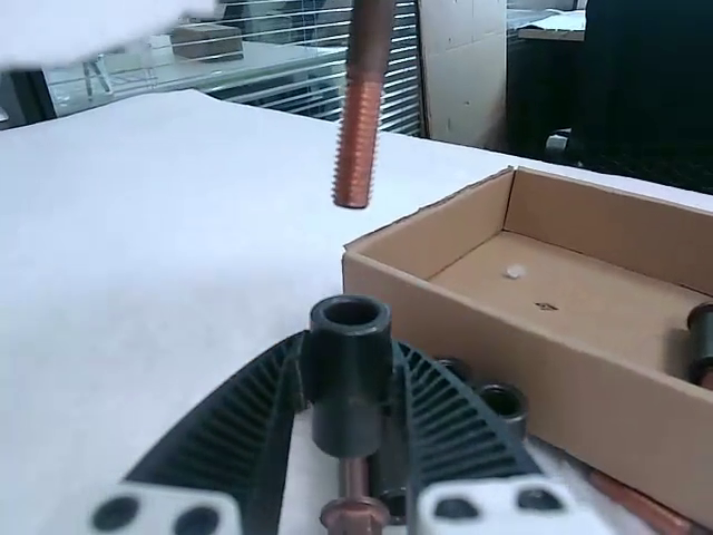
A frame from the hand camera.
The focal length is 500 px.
(1) what is distance between the box located at (536, 334) and the point at (68, 405)
[cm] Format: JSON
Solution: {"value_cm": 18.4}
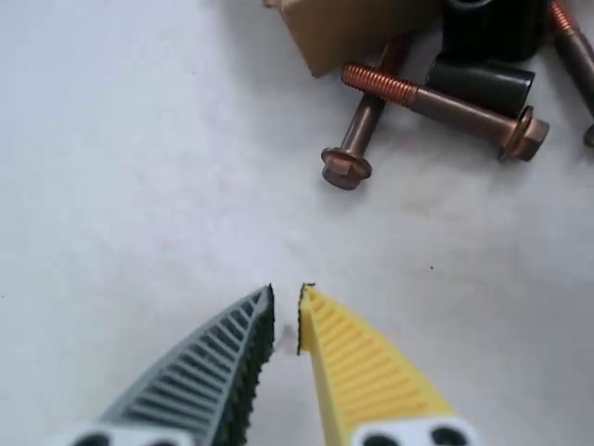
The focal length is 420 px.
(2) what is distance between the sleeve located at (482, 84) and the point at (154, 152)
[cm] Format: JSON
Solution: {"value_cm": 14.7}
